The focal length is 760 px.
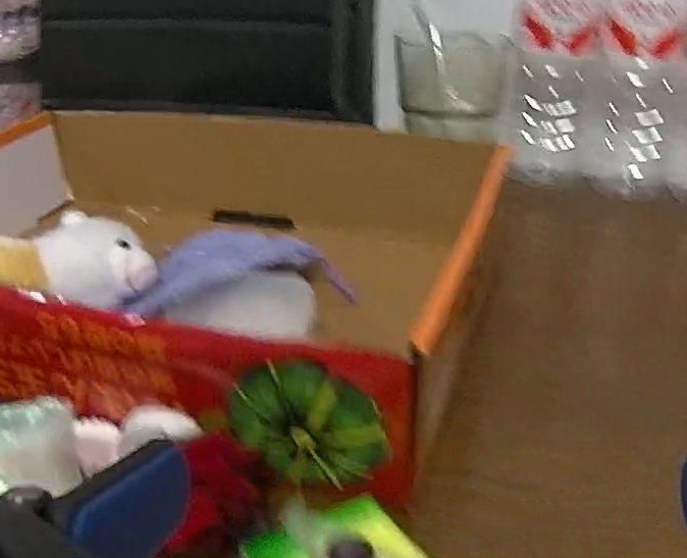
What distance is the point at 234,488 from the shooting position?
240 mm

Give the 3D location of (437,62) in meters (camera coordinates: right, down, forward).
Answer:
(0.067, -0.158, 0.536)

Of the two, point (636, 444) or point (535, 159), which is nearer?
point (636, 444)

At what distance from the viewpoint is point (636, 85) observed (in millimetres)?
510

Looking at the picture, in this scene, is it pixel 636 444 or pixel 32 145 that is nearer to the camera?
pixel 636 444

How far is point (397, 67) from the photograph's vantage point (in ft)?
1.83

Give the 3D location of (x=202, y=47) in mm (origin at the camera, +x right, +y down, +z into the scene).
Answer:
(-106, -168, 533)

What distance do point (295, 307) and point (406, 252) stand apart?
145 millimetres

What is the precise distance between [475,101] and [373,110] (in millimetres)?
102

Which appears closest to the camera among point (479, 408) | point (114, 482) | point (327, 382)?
point (114, 482)

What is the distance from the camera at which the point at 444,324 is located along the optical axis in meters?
0.27

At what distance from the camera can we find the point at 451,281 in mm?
277

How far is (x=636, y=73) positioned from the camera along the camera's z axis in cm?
50.4

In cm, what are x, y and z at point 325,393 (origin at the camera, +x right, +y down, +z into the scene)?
(-0.6, 3.8, 25.3)

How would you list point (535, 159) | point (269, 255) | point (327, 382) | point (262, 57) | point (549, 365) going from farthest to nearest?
point (535, 159) → point (262, 57) → point (269, 255) → point (549, 365) → point (327, 382)

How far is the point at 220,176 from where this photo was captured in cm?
50.2

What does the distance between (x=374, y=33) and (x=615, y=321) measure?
0.32m

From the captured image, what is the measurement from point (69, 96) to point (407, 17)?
0.930 ft

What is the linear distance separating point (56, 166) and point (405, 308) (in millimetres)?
293

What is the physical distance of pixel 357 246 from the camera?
0.47 meters

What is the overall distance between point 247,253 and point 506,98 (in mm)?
253

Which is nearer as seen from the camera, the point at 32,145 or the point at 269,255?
the point at 269,255

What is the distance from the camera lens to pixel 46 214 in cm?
52.6
